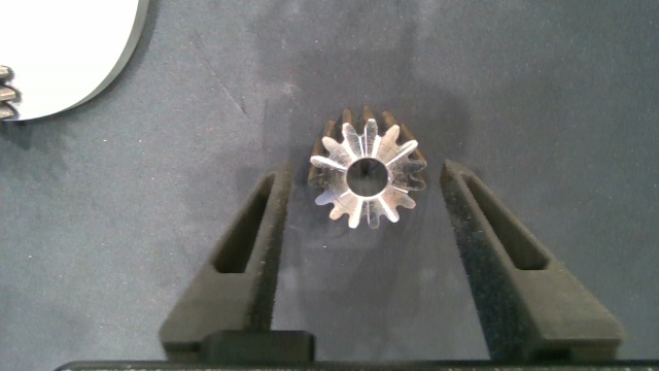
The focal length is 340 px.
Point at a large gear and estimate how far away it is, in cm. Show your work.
Position in the image: (381, 196)
Opposite edges: (330, 136), (399, 205)
Size in the image = sqrt((399 - 330)^2 + (205 - 136)^2) = 98 px
Physical size: about 3.5 cm
Distance = focal length * physical size / size in the image = 340 * 3.5 / 98 = 12.1 cm
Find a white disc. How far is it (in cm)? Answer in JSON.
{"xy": [69, 37], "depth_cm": 12.0}
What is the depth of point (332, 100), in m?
0.13
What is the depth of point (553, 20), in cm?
11.9
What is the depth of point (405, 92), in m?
0.13
